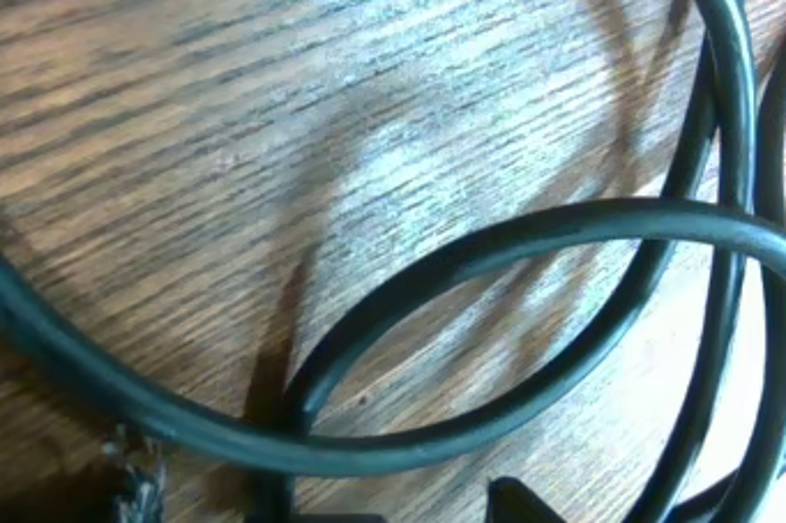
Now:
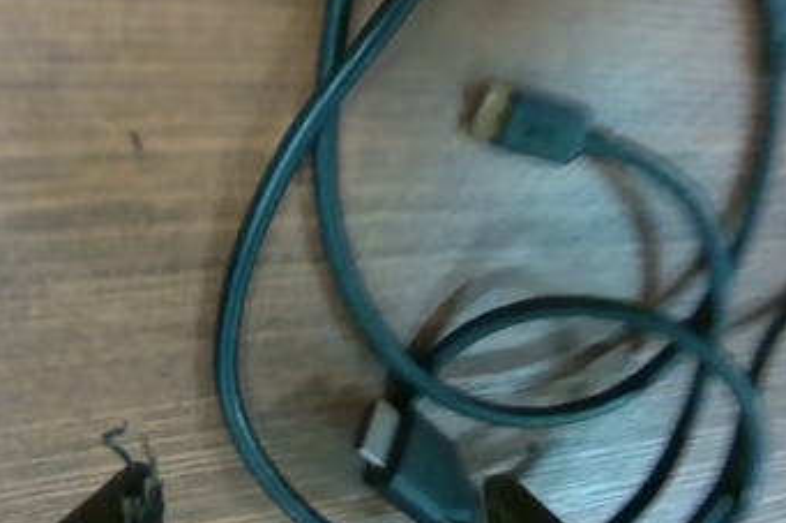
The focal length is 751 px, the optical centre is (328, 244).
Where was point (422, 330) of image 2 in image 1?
[258, 367]
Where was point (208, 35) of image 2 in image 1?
out of view
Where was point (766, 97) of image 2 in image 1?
out of view
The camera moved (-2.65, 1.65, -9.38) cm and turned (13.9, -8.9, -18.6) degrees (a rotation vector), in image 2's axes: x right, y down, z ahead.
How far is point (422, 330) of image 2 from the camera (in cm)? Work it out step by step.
Same point in image 1: (258, 367)
Lens distortion: small
With the camera's turn undone = (258, 367) rotated by (-13.9, 8.9, 18.6) degrees = (304, 549)
Shift in y = 549 − 330 = 219 px
Pixels from centre = 549 − 244 = 305 px
Depth = (focal length × move down − pixels from centre × move ahead) / shift = (751 × 1.65 − 305 × (-9.38)) / 219 = (1239.15 − (-2860.9)) / 219 = 4100.05 / 219 = 18.7 cm
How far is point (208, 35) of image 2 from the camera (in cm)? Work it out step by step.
Same point in image 1: out of view, so can't triangulate
Estimated depth ≈ 14.9 cm
